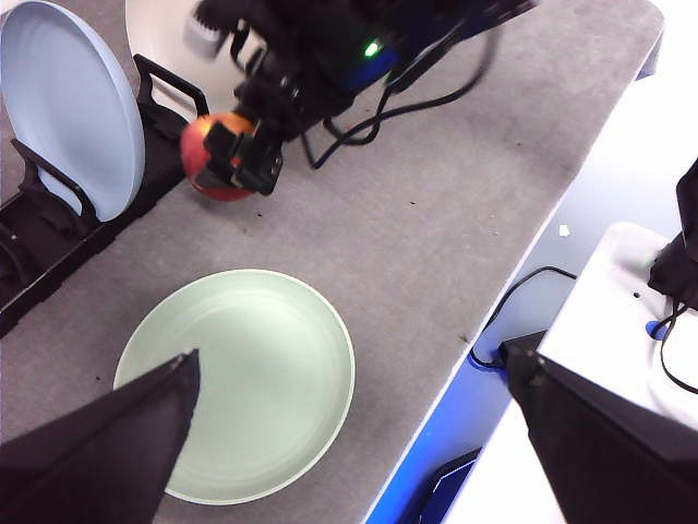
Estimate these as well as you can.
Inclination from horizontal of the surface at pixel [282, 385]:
2 deg
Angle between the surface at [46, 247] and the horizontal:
6 deg
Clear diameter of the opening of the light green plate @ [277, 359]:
193 mm
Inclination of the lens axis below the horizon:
59 deg
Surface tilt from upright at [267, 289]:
58 deg
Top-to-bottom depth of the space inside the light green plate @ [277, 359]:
23 mm
